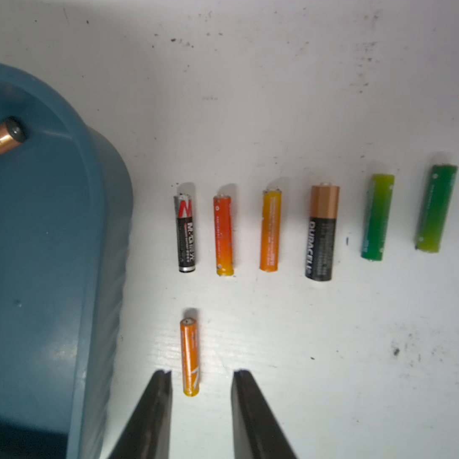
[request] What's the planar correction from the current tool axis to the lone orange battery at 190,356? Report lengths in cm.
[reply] Left by 0.3 cm and down by 5.3 cm
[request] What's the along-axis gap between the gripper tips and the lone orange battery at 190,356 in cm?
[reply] 5.6 cm
